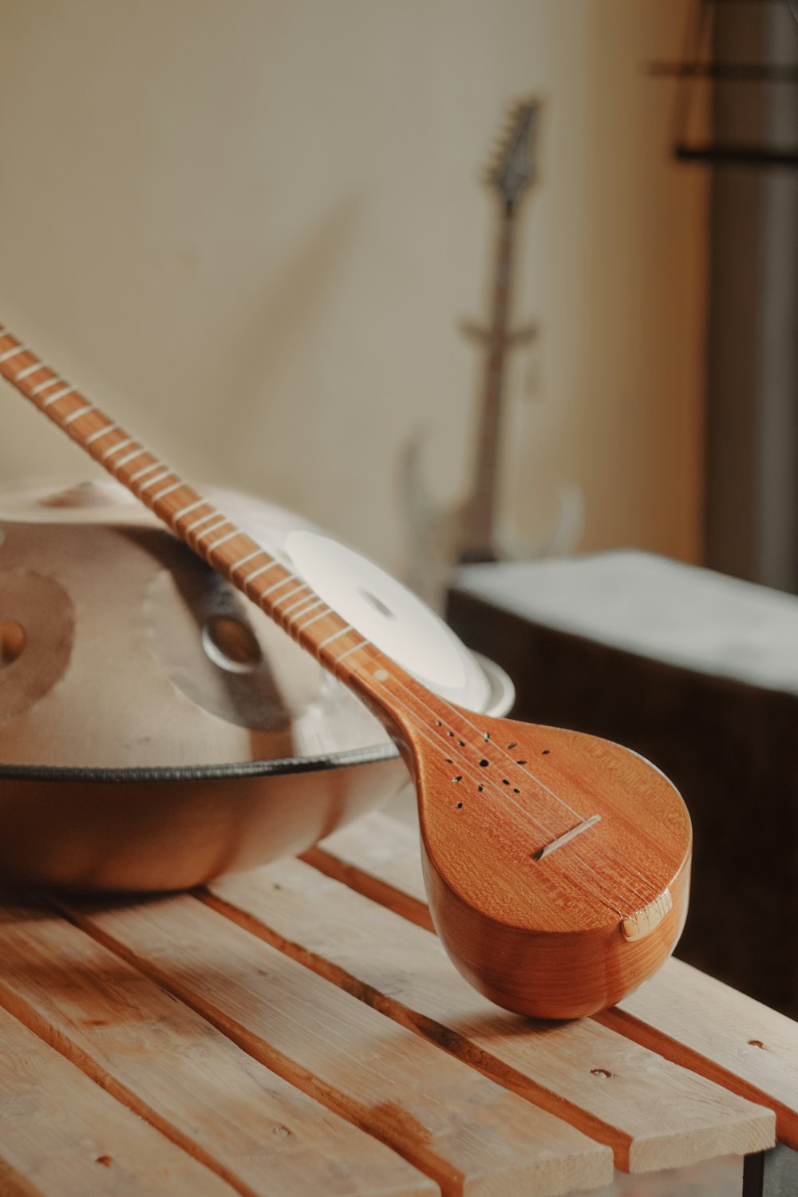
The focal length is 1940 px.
As the crow flies, the point at (x=5, y=799) to the guitar headstock near (x=515, y=153) is 1.63 meters.
As the crow flies, the instrument neck near (x=491, y=407) to the wooden plank near (x=488, y=1033) is 1.59 meters.
As the crow flies, the teardrop-shaped wooden body near (x=551, y=862) to the point at (x=461, y=387) is 1.67 meters.
As the crow flies, the stringed instrument near (x=495, y=340) to the instrument string near (x=505, y=794) is 1.54 meters.
As the crow flies, the point at (x=105, y=368) to the point at (x=286, y=369) is 0.27 meters.
The stringed instrument near (x=495, y=340) sits 2.64 meters from the camera.
The instrument string near (x=505, y=794) appears at a camera distance of 1.17 meters.
